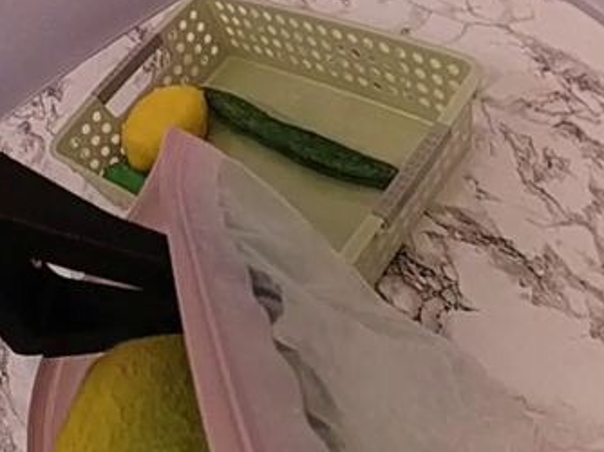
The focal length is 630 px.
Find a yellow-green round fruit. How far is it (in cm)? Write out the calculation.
Location: (169, 107)
Endpoints: (123, 148), (202, 98)
Size in pixels = √((202 − 123)² + (148 − 98)²) = 93 px
Physical size ≈ 8.1 cm
Depth = focal length × physical size / size in pixels = 630 × 8.1 / 93 = 54.9 cm
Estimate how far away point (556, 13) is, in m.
0.516
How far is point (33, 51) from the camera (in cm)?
69.0
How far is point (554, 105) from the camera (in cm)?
47.2
